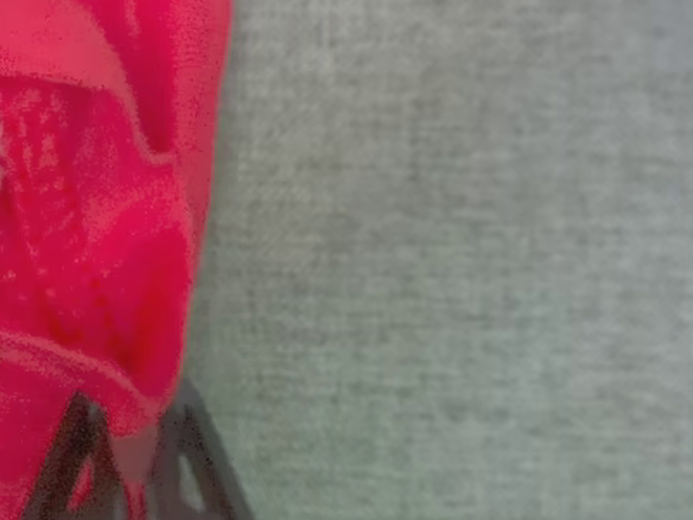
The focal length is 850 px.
how far away is pixel 419,413 from the camera in this shot
(in metres) Reply in plain English. Answer: About 0.107 m.
How far away from the viewer does pixel 548,180 sit in metres? Reply in plain English. Answer: Approximately 0.112 m.
How much distance separates the camera from pixel 142,374 in metres? Reply in plain English. Answer: Somewhere near 0.094 m.
What is the Euclidean distance between pixel 142,374 and pixel 548,180 in metres? Reply in plain English. Answer: roughly 0.054 m
Camera distance of pixel 375,370 in metres? Reply in plain English. Answer: It's about 0.106 m away.
Depth reading at pixel 368,515 in metres? Reply in plain English. Answer: Approximately 0.106 m.
What's the camera's distance to pixel 185,232 in metres? Reply in plain English. Answer: Depth: 0.096 m.
Estimate the distance between the camera and pixel 184,228. (in metres) Reply in plain English. Answer: I'd say 0.096 m.
